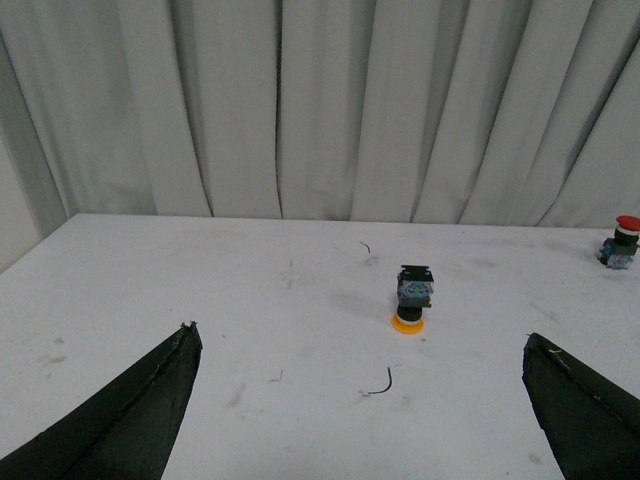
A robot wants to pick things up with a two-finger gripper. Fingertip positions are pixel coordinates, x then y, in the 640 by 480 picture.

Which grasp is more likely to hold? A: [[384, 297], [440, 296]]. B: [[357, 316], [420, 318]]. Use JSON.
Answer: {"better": "A", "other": "misses"}

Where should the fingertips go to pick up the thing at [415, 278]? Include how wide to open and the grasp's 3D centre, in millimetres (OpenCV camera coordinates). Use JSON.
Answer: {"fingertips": [[383, 294], [441, 295]], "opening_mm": 67, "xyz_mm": [105, 57, 457]}

